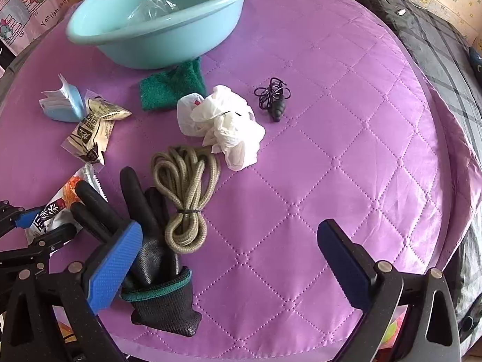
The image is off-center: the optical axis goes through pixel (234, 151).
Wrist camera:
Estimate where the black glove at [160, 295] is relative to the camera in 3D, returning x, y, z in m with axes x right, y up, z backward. (-0.051, -0.098, -0.126)
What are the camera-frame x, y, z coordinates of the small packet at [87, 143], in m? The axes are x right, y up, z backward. (-0.154, 0.017, -0.191)
